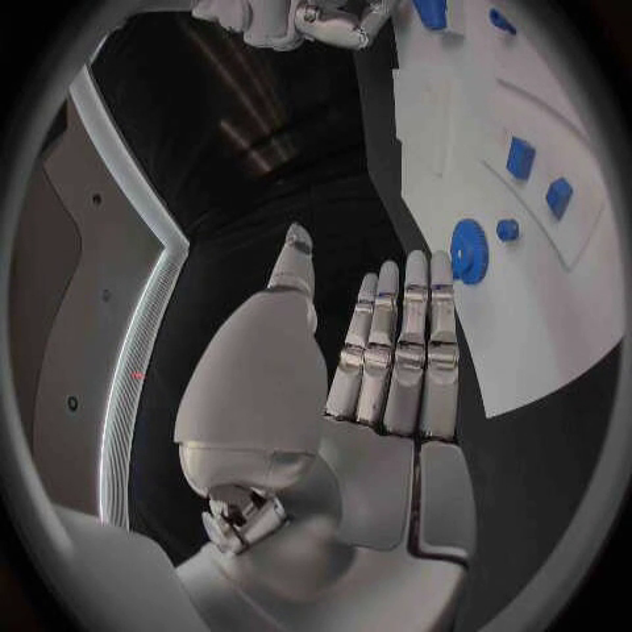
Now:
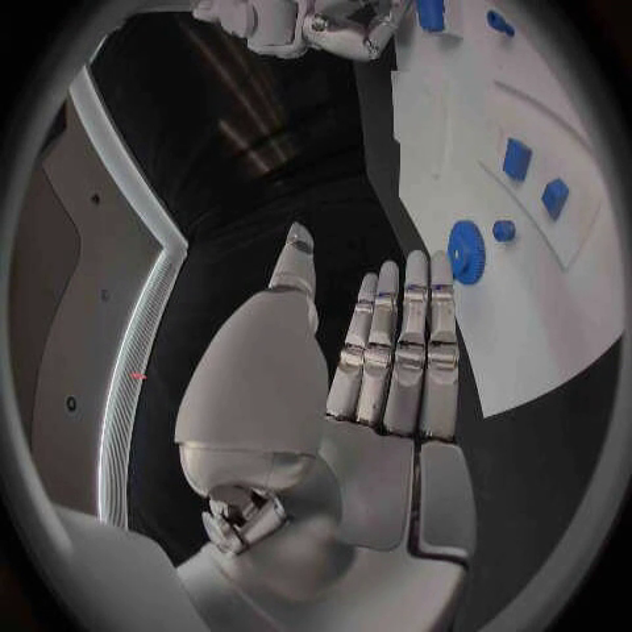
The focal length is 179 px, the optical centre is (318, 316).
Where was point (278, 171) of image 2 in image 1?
[279, 171]
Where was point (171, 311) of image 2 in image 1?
[172, 311]
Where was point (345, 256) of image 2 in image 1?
[346, 255]
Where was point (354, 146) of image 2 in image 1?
[355, 146]
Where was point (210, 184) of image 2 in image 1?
[210, 184]
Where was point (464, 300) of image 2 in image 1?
[464, 300]
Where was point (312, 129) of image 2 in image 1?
[313, 129]
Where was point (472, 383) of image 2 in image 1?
[474, 383]
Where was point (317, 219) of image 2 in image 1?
[318, 218]
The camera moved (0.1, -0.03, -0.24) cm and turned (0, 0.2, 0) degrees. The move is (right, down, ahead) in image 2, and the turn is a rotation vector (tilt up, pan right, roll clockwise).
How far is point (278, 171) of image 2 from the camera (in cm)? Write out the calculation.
Same point in image 1: (279, 171)
Lens distortion: too large to triangulate
Depth ~ 108.8 cm
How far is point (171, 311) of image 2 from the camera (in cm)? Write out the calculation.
Same point in image 1: (172, 311)
Lens distortion: too large to triangulate
Depth ~ 123.4 cm
